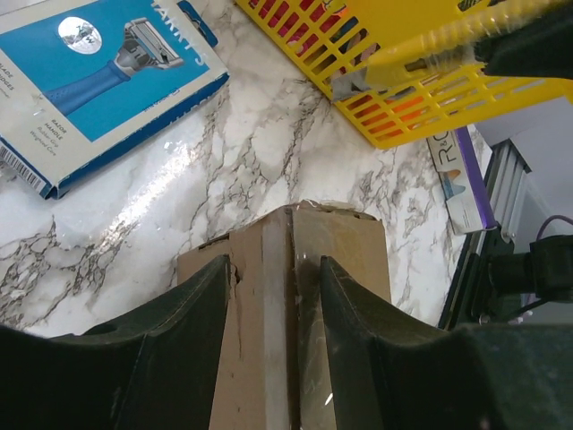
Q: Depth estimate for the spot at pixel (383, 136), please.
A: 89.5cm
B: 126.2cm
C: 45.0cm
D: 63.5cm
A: C
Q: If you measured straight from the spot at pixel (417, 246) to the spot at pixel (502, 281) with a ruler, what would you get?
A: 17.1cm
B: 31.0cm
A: A
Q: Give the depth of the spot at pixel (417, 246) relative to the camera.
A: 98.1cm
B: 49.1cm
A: B
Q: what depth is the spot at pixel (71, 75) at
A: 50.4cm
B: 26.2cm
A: B
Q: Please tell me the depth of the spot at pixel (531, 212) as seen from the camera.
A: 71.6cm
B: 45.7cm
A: A
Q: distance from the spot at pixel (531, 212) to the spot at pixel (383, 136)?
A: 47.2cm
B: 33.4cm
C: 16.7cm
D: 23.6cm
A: A
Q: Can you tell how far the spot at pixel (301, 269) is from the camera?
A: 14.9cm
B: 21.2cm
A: A
